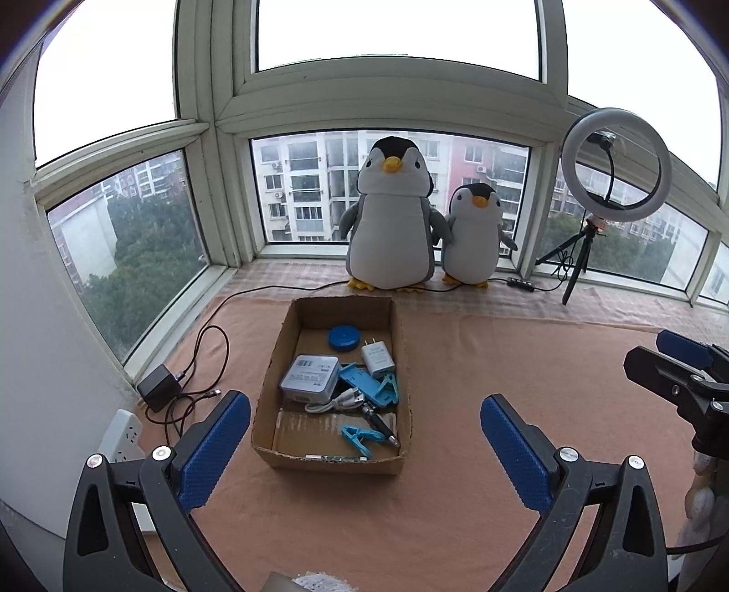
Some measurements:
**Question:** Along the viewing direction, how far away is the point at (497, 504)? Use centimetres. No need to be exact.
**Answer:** 25 centimetres

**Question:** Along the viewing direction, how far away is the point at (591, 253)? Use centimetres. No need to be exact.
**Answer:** 60 centimetres

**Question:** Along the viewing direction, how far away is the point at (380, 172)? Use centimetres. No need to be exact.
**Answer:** 45 centimetres

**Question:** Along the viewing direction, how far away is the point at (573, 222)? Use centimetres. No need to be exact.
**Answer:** 54 centimetres

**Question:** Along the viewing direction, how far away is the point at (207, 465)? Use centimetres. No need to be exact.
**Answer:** 7 centimetres

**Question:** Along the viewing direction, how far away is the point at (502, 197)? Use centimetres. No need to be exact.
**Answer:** 56 centimetres

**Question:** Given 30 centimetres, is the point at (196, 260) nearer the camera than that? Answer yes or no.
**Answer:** No

